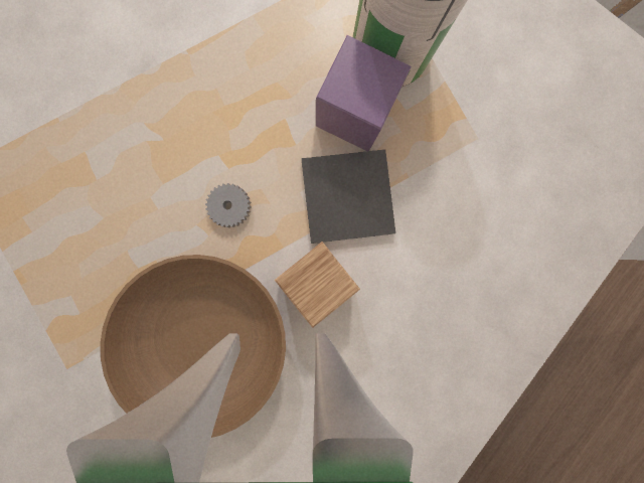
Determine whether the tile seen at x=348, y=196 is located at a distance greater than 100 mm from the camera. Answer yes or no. Yes
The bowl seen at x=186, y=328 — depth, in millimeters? 277 mm
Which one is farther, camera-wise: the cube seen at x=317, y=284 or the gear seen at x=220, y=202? The gear
